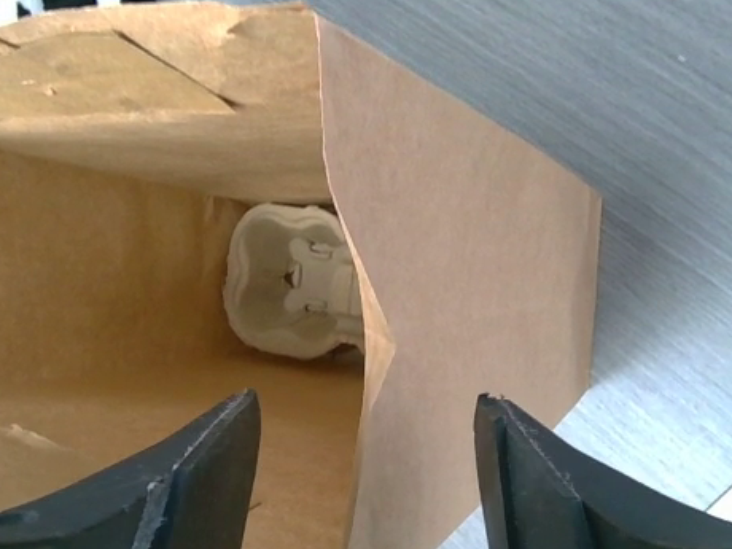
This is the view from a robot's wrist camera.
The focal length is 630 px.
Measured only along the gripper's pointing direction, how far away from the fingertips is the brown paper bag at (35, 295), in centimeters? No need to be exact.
15 centimeters in the pointing direction.
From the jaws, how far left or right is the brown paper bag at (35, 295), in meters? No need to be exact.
About 0.18 meters to the left.
